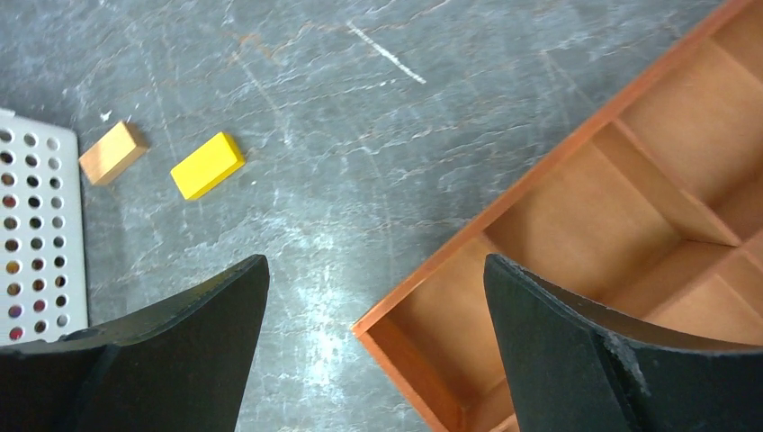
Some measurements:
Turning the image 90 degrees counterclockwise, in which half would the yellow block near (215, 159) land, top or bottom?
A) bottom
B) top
A) bottom
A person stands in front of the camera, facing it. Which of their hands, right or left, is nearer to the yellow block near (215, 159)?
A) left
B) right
B) right
